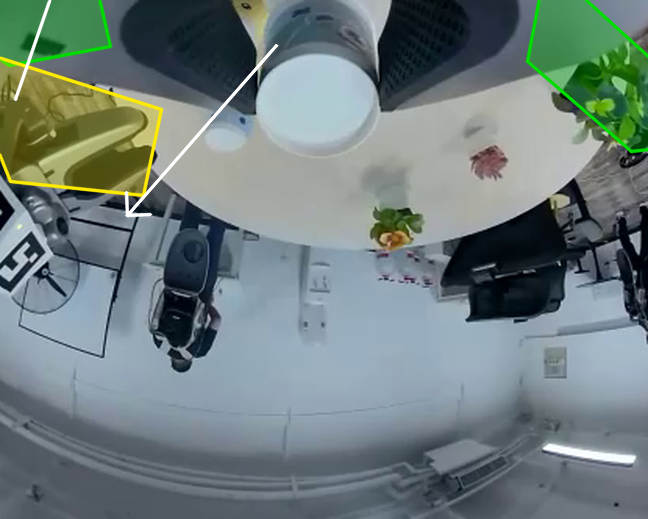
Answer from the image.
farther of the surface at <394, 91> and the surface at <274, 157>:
The surface at <274, 157>
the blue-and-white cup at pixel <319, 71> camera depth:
0.2 ft
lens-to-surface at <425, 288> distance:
10.6 ft
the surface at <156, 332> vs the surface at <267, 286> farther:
The surface at <267, 286>
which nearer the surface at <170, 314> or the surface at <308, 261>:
The surface at <170, 314>
